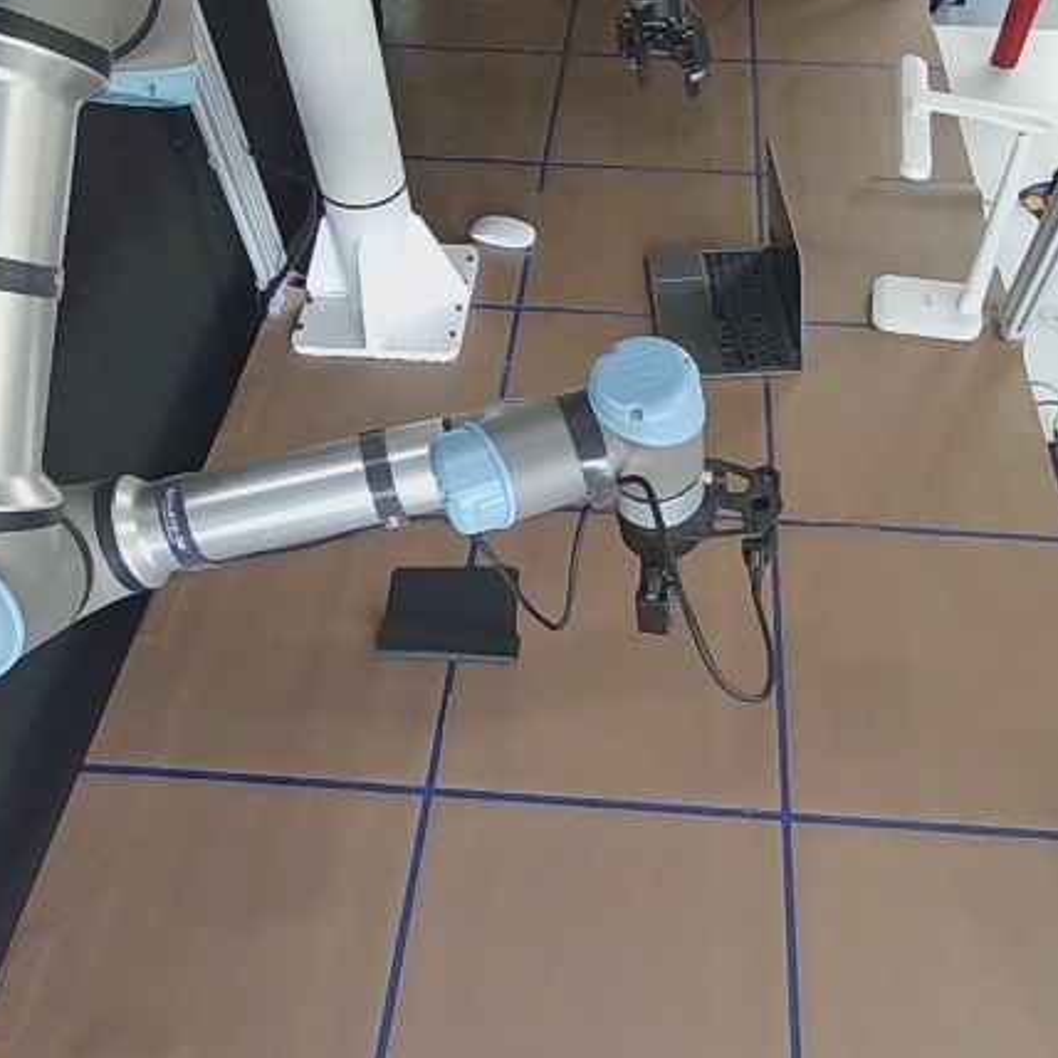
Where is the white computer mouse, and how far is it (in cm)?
(503, 231), 156.5 cm
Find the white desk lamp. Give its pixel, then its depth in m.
(925, 307), 1.447 m
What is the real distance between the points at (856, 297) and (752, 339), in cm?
21.2
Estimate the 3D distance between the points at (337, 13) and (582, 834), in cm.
98.1
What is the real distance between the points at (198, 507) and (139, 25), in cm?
34.0
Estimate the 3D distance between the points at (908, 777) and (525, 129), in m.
1.392
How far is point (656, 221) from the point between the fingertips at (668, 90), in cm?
28.6
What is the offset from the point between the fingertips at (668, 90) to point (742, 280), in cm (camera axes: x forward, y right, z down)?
16.2, 13.5, 23.7
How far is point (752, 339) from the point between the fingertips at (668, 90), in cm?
38.7
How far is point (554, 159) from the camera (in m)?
1.719
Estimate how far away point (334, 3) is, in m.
1.057
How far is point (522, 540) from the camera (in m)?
1.224
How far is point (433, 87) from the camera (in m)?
1.866
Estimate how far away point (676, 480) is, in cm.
66.7
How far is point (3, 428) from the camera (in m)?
0.580
